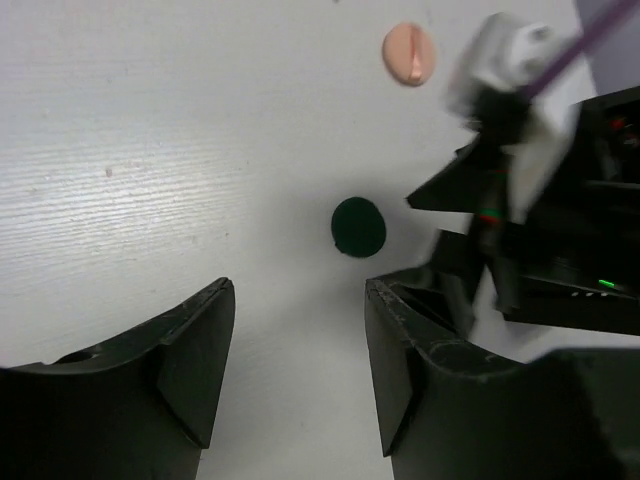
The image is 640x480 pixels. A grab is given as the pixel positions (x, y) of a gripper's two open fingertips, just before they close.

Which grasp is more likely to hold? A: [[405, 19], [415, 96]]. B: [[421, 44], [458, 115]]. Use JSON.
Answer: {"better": "A", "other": "finger_hits_object"}

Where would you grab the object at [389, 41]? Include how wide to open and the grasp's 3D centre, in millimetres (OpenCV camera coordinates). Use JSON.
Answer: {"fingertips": [[384, 21], [429, 92]], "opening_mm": 80, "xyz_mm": [93, -182, 381]}

